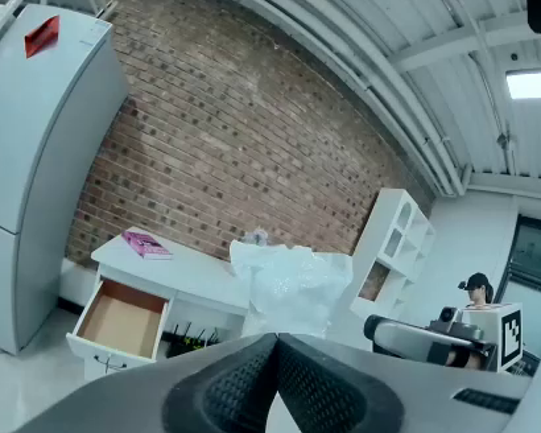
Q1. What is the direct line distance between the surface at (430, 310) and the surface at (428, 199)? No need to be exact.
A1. about 64 inches

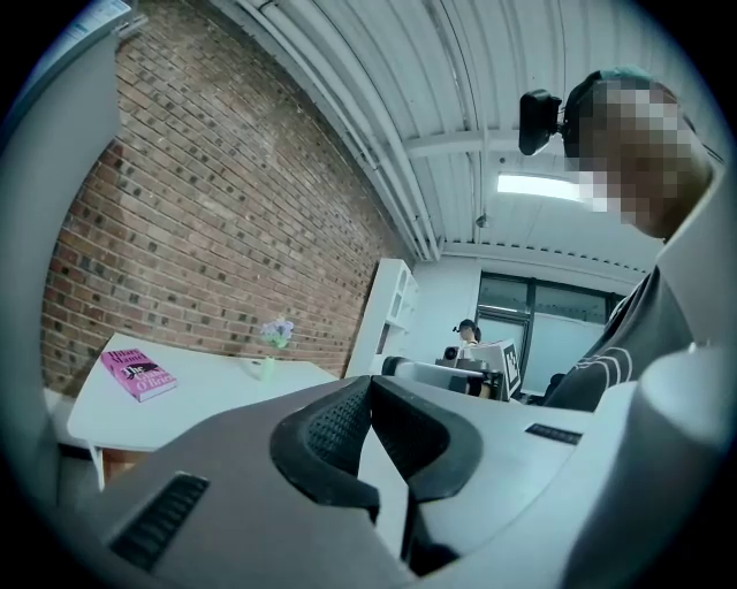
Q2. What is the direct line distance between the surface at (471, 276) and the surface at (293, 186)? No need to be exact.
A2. about 117 inches

